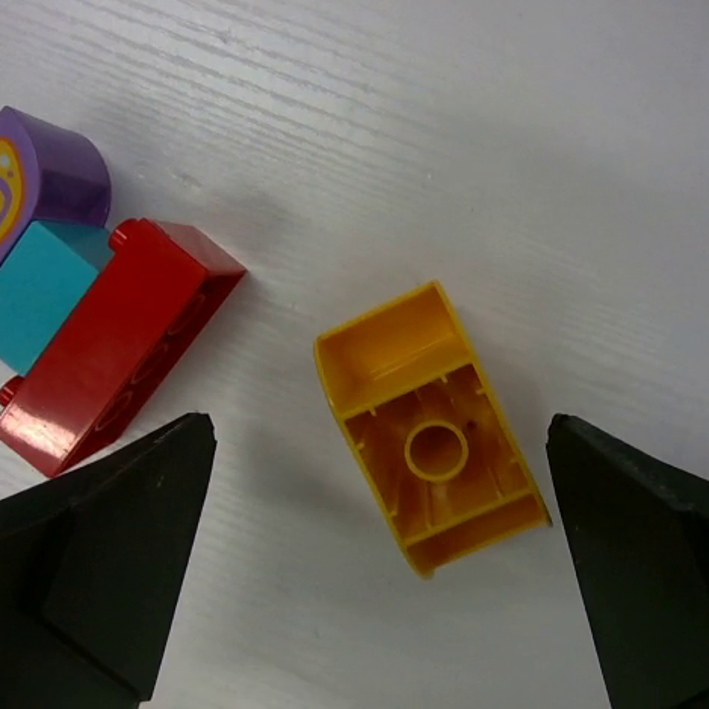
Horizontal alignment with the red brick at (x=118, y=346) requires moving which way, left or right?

left

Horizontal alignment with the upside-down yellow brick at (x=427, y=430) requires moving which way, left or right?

right

